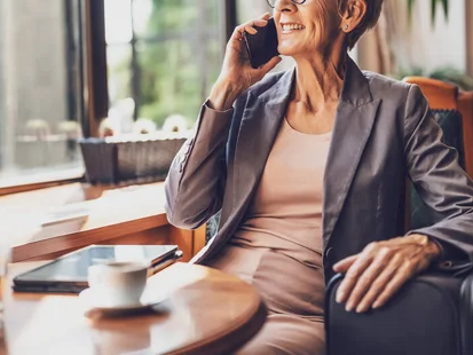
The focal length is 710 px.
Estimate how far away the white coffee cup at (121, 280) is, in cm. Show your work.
Opposite edges: (88, 282), (146, 282)
True size ≈ 8.7 cm
Size in the image = 146 - 88 = 58 px
Distance = focal length × true size / size in the image = 710 × 8.7 / 58 = 106.5 cm
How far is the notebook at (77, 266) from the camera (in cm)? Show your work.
Opposite edges: (15, 291), (176, 245)
True size ≈ 30.5 cm
Size in the image = √((176 - 15)² + (291 - 245)²) = 167 px
Distance = focal length × true size / size in the image = 710 × 30.5 / 167 = 129.7 cm
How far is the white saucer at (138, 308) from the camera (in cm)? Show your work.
Opposite edges: (79, 300), (166, 300)
True size ≈ 13.0 cm
Size in the image = 166 - 79 = 87 px
Distance = focal length × true size / size in the image = 710 × 13.0 / 87 = 106.1 cm
